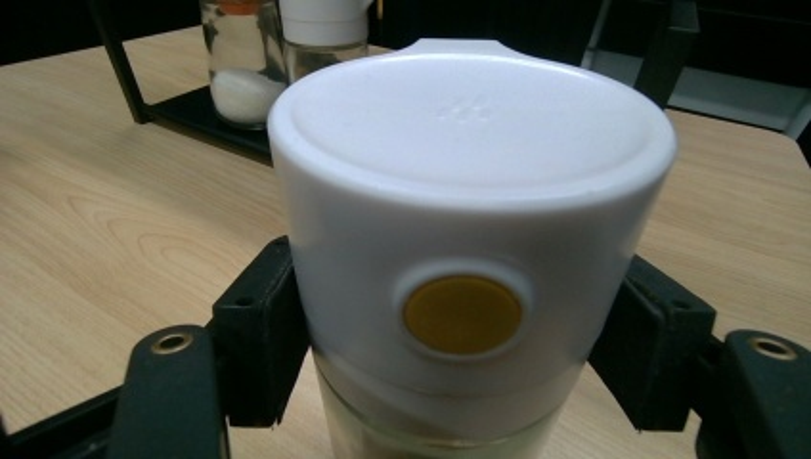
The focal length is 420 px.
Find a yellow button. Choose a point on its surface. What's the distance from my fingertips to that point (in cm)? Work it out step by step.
Where the fingertips would meet: pixel (437, 253), depth ≈ 11.2 cm
Yellow button: pixel (463, 308), depth ≈ 4.7 cm
Forward = object depth - fingertip depth = 4.7 - 11.2 = -6.5 cm
Right of the fingertips ≈ -0.2 cm
Down from the fingertips ≈ 0.2 cm
Distance = sqrt(forward^2 + right^2 + down^2) = sqrt((-6.5)^2 + (-0.2)^2 + 0.2^2) = 6.5 cm
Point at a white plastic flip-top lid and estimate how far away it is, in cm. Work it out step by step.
Pixel: (452, 123)
Edge pixels: (270, 116), (672, 131)
Span in the image = sqrt((672 - 270)^2 + (131 - 116)^2) = 402 px
True span ≈ 4.9 cm
Distance = focal length * true span / span in the image = 420 * 4.9 / 402 = 5.1 cm
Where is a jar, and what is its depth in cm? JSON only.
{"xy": [240, 21], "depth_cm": 29.9}
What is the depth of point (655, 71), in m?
0.168
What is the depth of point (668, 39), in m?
0.159
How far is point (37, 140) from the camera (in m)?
0.342
